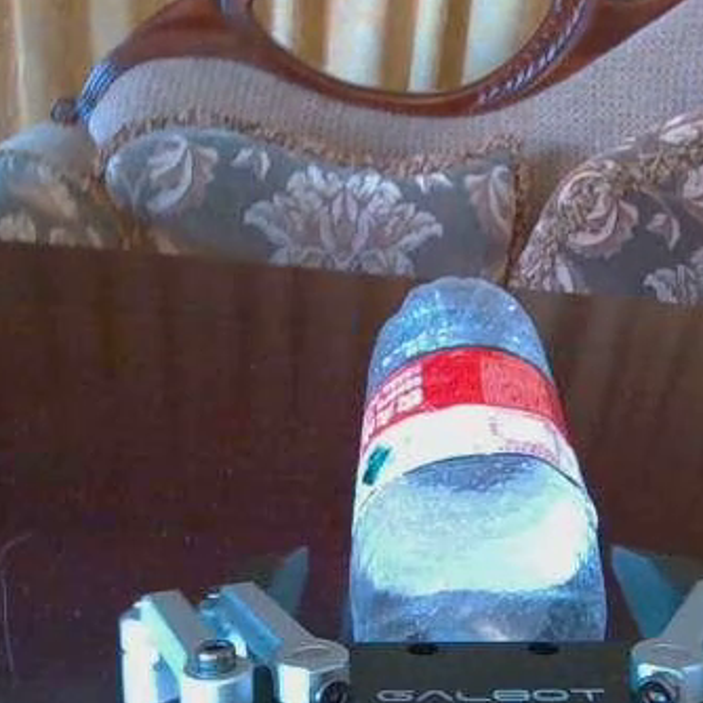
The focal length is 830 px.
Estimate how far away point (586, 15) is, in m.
1.528
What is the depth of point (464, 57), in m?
2.030
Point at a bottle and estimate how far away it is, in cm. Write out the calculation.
Location: (472, 506)
Edge pixels: (360, 459), (575, 459)
Span in the image = 575 - 360 = 215 px
Real span ≈ 6.0 cm
Depth = focal length · real span / span in the image = 830 · 6.0 / 215 = 23.2 cm
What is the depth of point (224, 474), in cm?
29.7
